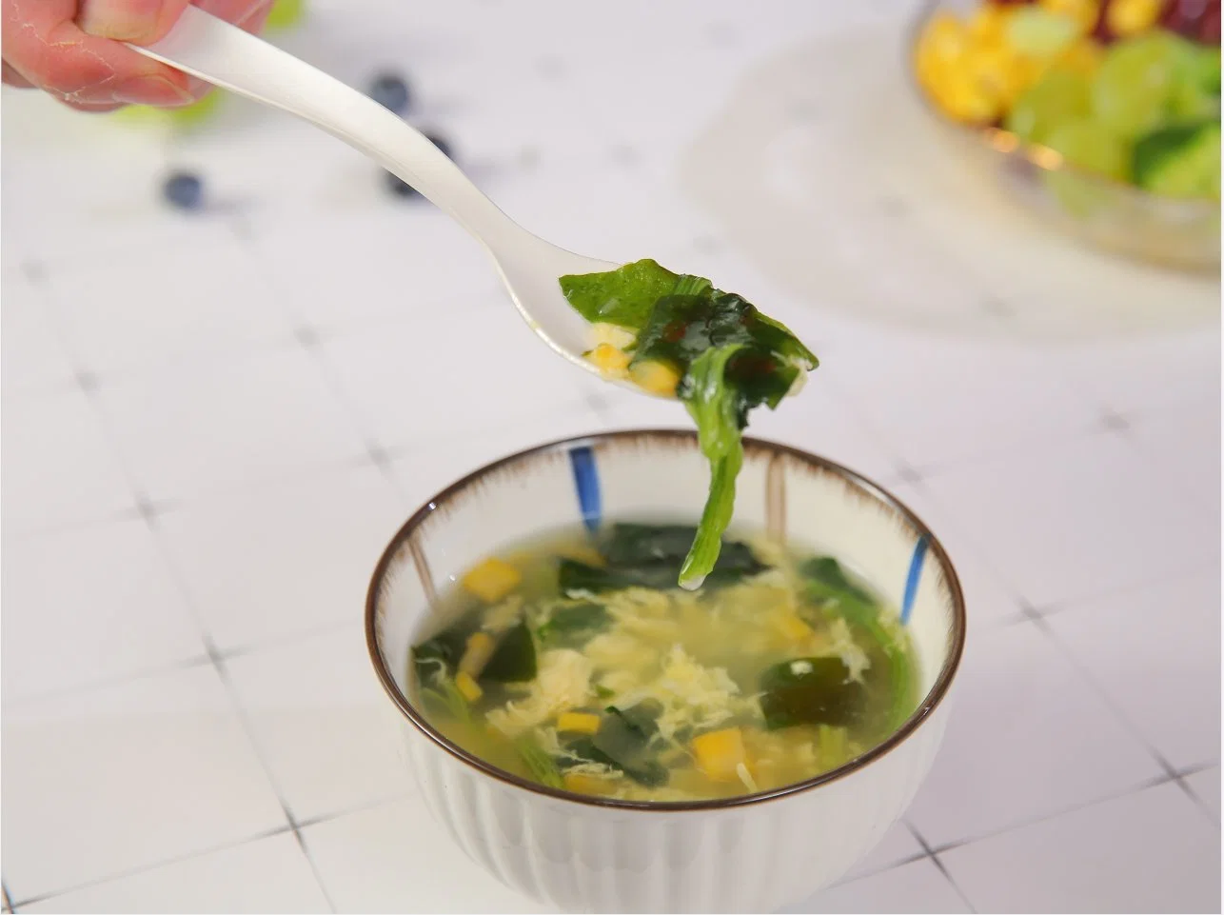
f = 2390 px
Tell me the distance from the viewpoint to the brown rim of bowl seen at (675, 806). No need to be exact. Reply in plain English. Looking through the camera, the brown rim of bowl seen at (675, 806) is about 41 cm away.
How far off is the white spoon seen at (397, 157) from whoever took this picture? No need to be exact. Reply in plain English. The depth of the white spoon seen at (397, 157) is 46 cm.
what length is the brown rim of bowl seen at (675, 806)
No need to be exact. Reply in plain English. The length of the brown rim of bowl seen at (675, 806) is about 11 cm.
